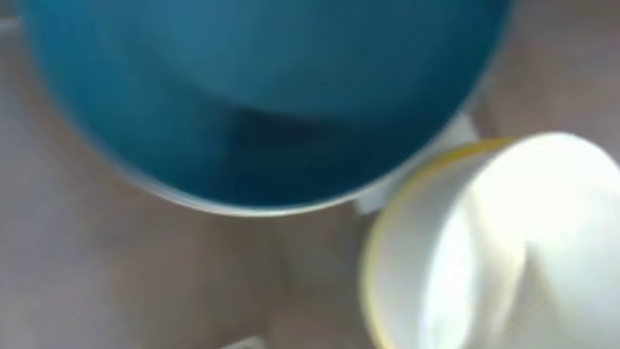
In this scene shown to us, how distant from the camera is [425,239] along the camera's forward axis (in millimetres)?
216

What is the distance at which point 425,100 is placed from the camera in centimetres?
24.9

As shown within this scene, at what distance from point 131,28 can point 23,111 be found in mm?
83

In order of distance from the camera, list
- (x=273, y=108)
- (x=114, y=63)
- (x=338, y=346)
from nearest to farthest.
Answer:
(x=114, y=63) < (x=273, y=108) < (x=338, y=346)

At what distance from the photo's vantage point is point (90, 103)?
219 mm

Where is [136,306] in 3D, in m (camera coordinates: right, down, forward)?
(-0.094, 0.072, 0.278)

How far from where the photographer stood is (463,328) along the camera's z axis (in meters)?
0.274

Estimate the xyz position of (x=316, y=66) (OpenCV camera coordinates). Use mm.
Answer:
(2, -52, 266)

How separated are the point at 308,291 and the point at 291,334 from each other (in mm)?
25

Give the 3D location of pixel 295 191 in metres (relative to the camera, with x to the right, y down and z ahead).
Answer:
(-0.007, 0.007, 0.234)

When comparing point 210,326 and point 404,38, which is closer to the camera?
point 404,38

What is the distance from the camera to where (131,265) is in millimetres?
279

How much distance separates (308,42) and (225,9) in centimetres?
4.3

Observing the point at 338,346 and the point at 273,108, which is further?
the point at 338,346

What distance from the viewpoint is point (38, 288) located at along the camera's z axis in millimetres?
272

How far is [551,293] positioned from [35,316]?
262mm

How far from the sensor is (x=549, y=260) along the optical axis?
266 millimetres

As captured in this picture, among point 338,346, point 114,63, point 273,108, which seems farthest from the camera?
point 338,346

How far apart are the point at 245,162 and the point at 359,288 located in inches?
3.79

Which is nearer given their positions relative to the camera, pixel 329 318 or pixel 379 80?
pixel 379 80

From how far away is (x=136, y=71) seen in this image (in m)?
0.249

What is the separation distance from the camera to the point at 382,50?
0.261 metres

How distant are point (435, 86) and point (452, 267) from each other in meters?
0.087
